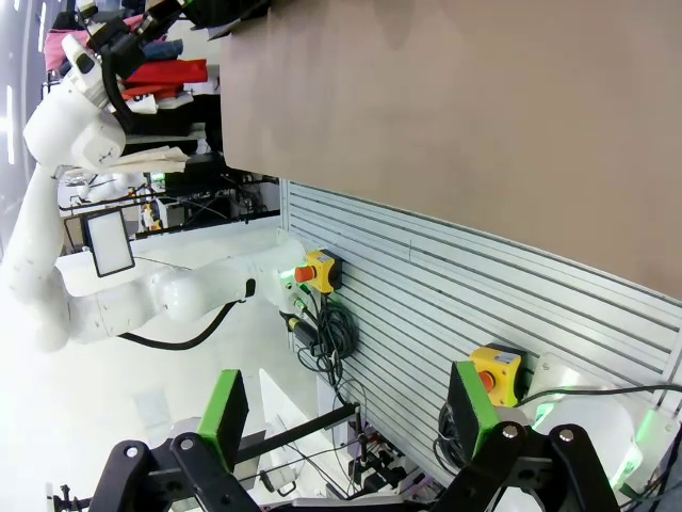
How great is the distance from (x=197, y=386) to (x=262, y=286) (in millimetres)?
1048

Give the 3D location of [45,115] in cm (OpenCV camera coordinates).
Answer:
(-42.4, -21.2, 40.9)

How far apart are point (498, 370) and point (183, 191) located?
9.342ft

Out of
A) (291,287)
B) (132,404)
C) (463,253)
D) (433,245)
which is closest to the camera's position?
(463,253)

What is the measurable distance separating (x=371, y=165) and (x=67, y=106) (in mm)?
452

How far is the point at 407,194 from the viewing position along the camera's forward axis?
488mm

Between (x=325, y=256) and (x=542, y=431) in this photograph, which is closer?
(x=542, y=431)

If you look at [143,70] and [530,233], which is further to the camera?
[143,70]

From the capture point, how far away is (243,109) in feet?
2.814

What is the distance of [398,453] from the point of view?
0.885 metres

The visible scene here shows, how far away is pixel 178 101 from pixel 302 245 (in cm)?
132.1

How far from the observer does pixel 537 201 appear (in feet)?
1.111

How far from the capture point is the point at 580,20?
0.245 m

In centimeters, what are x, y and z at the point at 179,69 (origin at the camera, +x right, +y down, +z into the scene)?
(-82.1, -98.9, 168.2)

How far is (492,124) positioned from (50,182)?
629mm

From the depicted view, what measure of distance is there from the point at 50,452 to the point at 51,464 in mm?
68

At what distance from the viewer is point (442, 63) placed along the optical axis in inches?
15.23

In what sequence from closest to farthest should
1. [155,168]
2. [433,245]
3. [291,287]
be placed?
[433,245], [291,287], [155,168]

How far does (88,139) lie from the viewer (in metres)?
0.462

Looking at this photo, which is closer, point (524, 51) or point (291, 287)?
point (524, 51)

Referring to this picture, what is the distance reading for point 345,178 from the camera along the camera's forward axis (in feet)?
1.929

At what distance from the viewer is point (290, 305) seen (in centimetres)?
101.6

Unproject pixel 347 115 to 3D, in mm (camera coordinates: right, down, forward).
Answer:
(11, -221, 550)
